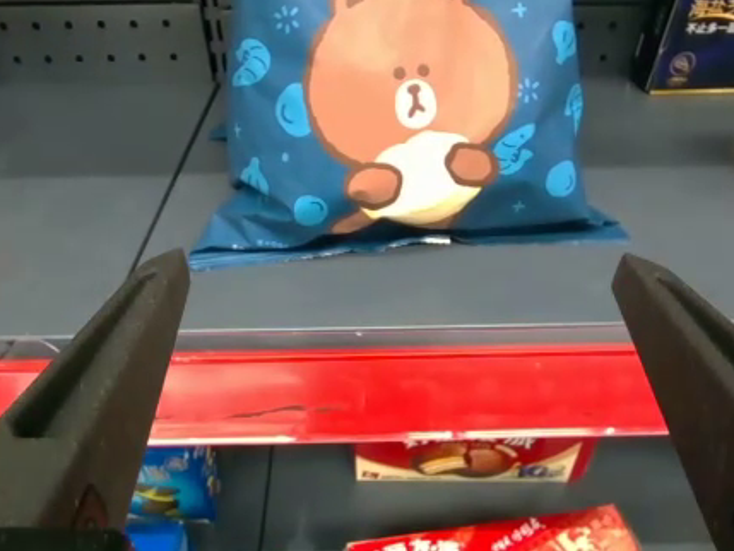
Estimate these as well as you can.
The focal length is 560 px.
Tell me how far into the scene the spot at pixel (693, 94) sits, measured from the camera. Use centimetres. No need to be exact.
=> Estimated at 46 centimetres.
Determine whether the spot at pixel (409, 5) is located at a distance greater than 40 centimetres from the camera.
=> No
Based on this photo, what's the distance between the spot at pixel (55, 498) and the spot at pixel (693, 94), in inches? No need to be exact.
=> roughly 21 inches
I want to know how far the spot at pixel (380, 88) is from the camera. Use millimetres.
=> Its depth is about 240 millimetres.
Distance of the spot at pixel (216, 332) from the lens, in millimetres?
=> That's 240 millimetres.
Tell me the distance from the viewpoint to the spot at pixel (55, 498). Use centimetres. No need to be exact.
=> It's 7 centimetres away.
